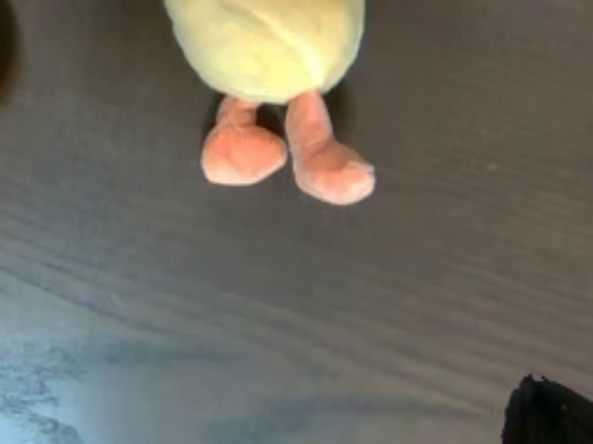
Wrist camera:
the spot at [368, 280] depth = 32.1 cm
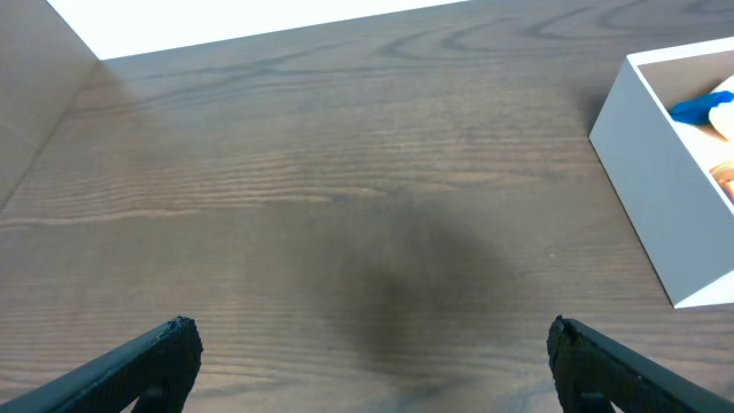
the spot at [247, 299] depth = 35.8 cm
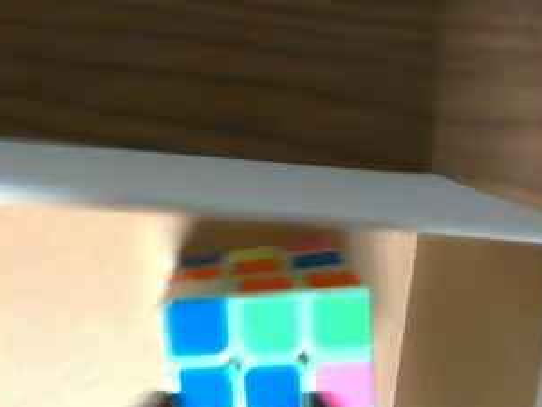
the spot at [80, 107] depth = 20.3 cm
